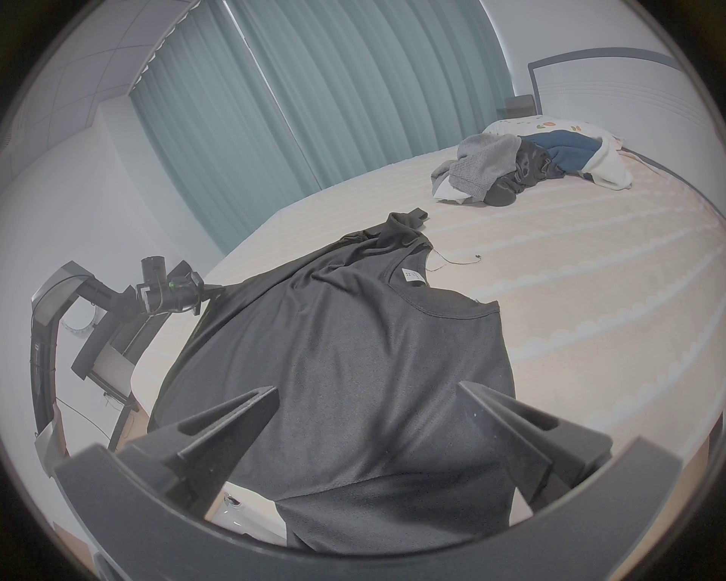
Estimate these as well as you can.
the spot at pixel (334, 401) depth from viewpoint = 16.1 cm
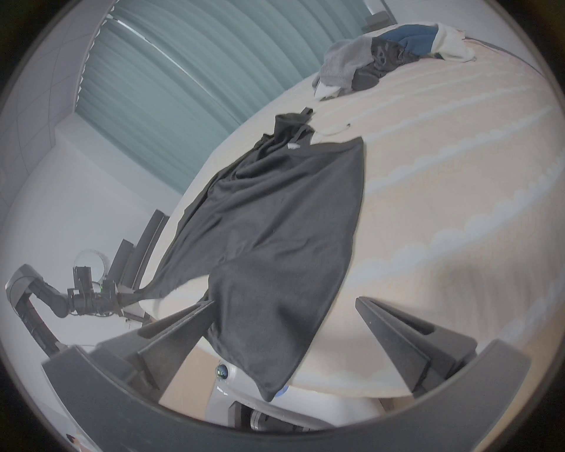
the spot at pixel (360, 221) depth from viewpoint = 11.9 cm
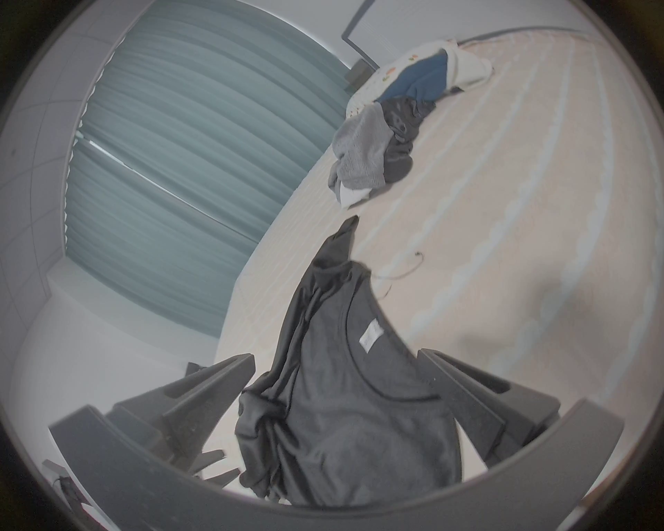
the spot at pixel (350, 196) depth from viewpoint = 33.5 cm
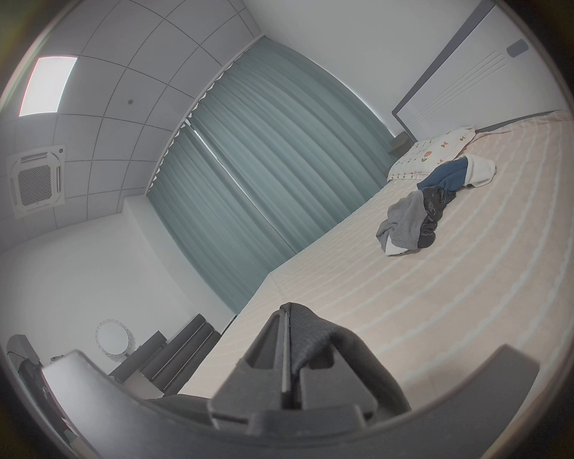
the spot at pixel (386, 142) depth from viewpoint = 135.9 cm
